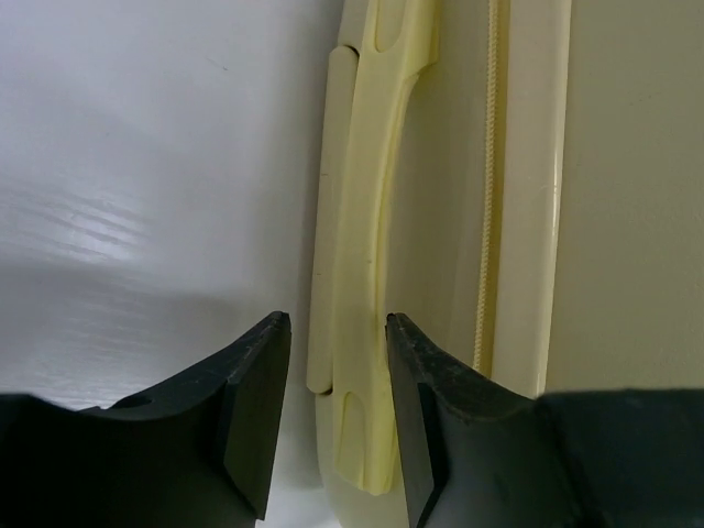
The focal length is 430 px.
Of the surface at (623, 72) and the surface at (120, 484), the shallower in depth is the surface at (120, 484).
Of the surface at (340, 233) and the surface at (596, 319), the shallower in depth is the surface at (596, 319).
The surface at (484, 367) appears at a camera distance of 13.5 centimeters.
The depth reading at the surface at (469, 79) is 13.9 centimeters.
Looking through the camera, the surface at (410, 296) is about 15.4 centimeters away.
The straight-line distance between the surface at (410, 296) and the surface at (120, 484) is 11.7 centimeters.
